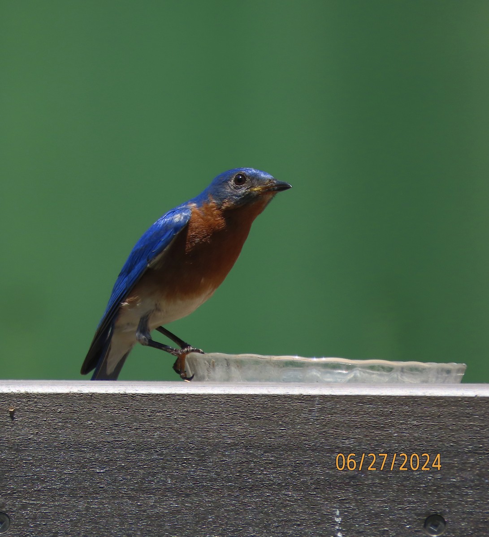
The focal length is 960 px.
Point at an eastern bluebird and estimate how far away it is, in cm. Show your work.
Pixel: (178, 268)
Edges: (93, 379), (258, 171)
Size in pixels = √((258 − 93)² + (379 − 171)²) = 265 px
Real size ≈ 15.5 cm
Depth = focal length × real size / size in pixels = 960 × 15.5 / 265 = 56.2 cm
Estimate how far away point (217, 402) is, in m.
0.363
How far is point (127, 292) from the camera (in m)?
0.561
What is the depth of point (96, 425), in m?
0.362
